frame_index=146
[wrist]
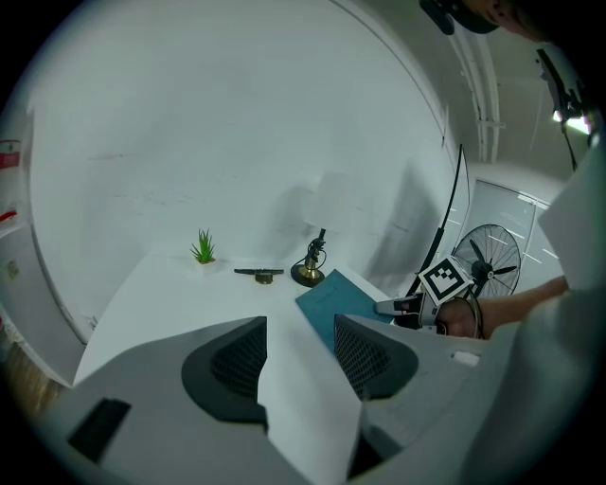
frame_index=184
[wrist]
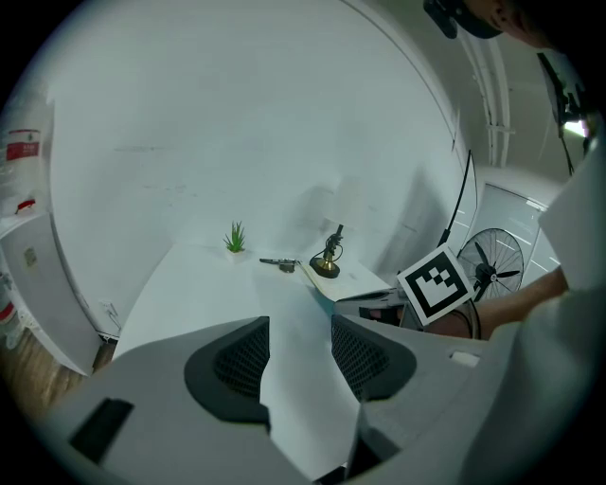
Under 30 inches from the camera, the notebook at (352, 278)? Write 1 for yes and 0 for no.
1
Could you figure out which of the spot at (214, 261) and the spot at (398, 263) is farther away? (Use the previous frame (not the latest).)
The spot at (398, 263).
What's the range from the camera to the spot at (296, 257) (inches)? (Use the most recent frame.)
24.6 inches.
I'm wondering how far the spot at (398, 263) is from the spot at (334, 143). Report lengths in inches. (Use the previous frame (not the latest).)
45.7 inches.
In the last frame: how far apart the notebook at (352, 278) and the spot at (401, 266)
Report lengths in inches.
35.4 inches.
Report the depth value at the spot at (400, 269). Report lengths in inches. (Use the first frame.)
48.8 inches.
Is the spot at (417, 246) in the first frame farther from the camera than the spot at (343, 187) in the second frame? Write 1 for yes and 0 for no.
1
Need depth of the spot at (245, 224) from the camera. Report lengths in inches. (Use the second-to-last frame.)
18.4 inches.
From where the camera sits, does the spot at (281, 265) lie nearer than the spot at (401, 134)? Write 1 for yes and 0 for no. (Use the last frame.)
1
